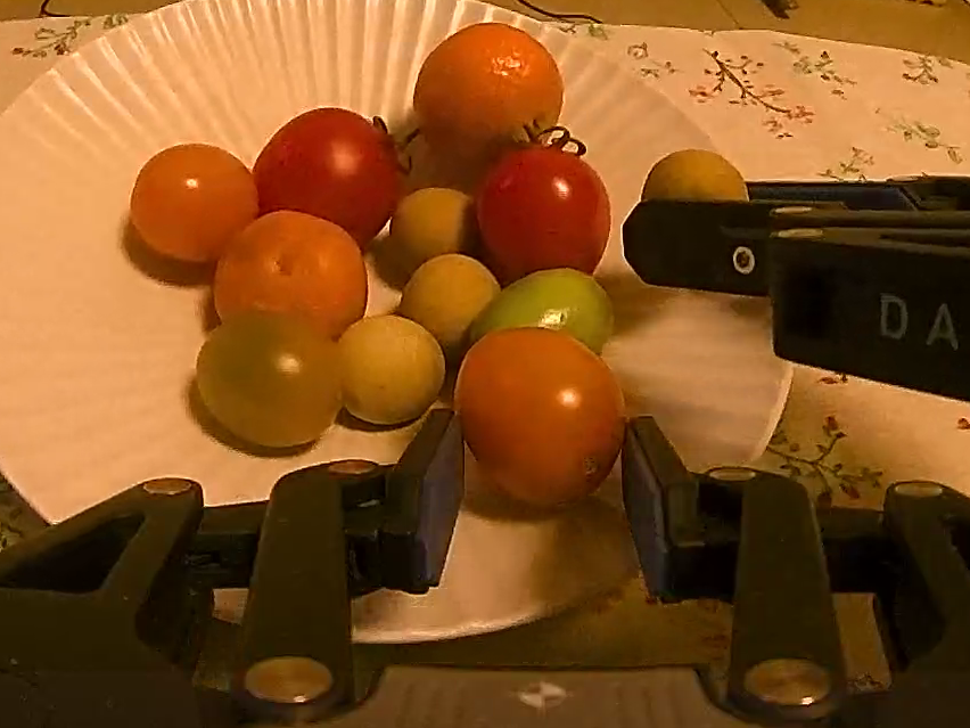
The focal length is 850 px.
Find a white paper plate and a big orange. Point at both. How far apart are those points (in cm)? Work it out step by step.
White paper plate: at (43, 280), depth ≈ 17.3 cm
Big orange: at (487, 84), depth ≈ 22.2 cm
Gap in the image plane ≈ 11.3 cm
Depth gap = 22.2 − 17.3 = 4.9 cm
Distance = √(gap in the image plane² + depth gap²) = √(11.3² + 4.9²) = 12.3 cm
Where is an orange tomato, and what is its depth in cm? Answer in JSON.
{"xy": [536, 415], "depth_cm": 14.4}
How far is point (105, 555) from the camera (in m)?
0.08
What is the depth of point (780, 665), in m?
0.06
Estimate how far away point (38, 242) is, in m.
0.18
